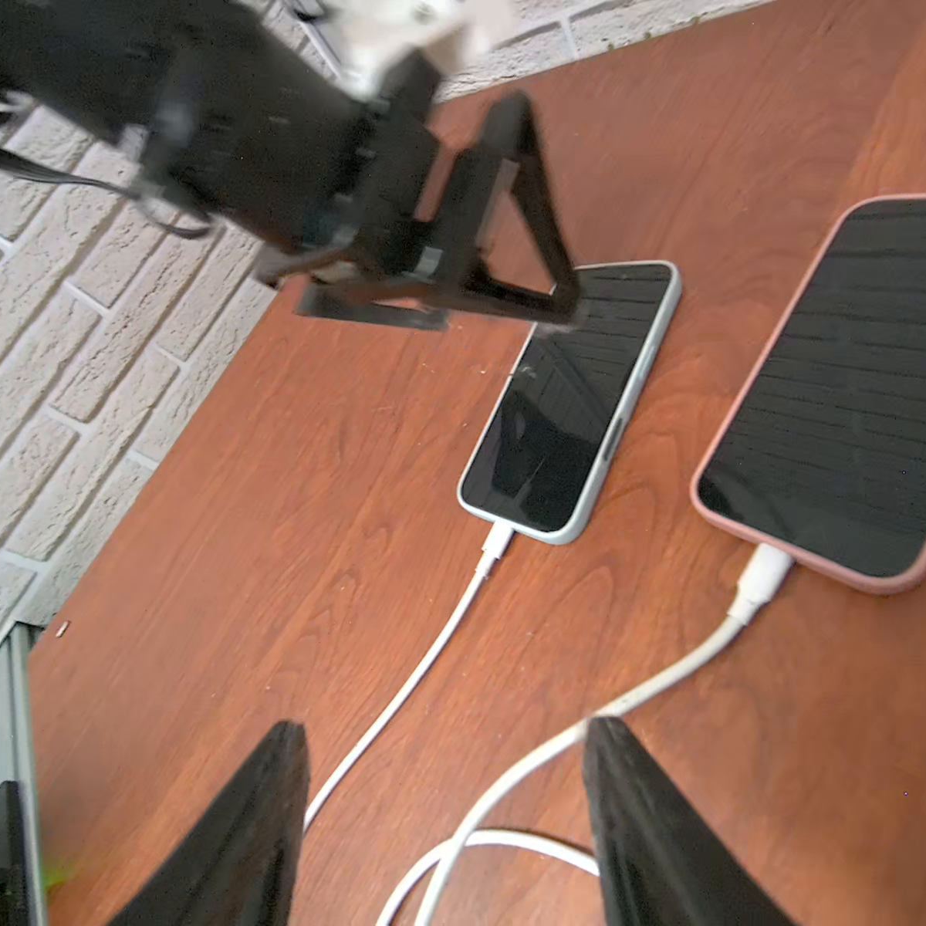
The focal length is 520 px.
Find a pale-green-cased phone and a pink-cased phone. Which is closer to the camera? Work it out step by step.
Pale-green-cased phone: pixel (569, 393), depth ≈ 27.5 cm
Pink-cased phone: pixel (890, 386), depth ≈ 18.8 cm
Compare the depths: 18.8 < 27.5
Closer: pink-cased phone
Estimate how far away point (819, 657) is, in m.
0.168
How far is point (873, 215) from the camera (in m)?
0.220
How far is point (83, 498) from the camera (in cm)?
58.5
